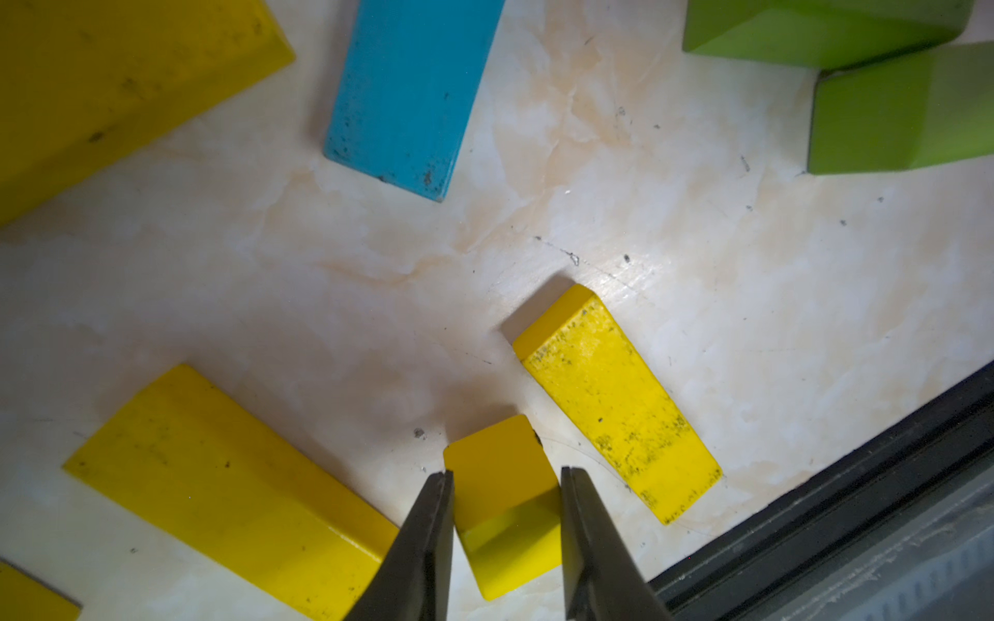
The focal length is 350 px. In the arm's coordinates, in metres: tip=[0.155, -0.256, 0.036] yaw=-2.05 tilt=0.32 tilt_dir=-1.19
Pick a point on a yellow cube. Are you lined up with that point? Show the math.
Yellow cube: at (509, 507)
Spot straight below the gripper: (501, 493)
Error right in the image ≈ 0.000 m
Error up in the image ≈ 0.001 m
Image right, in the arm's axes = (cos(yaw), sin(yaw)) = (cos(-2.05), sin(-2.05)) = (-0.461, -0.887)
Image up, in the arm's axes = (-sin(yaw), cos(yaw)) = (0.887, -0.461)
Move = error right * image right + error up * image up = 0.000 * (-0.461, -0.887) + 0.001 * (0.887, -0.461) = (0.001, 0.000) m
Goal = tip + move = (0.155, -0.256) + (0.001, 0.000) = (0.156, -0.256) m
Length of the move = sqrt(0.001^2 + 0.000^2) = 0.001 m
Lined up (within 0.02 m)? 0.001 < 0.02, so yes
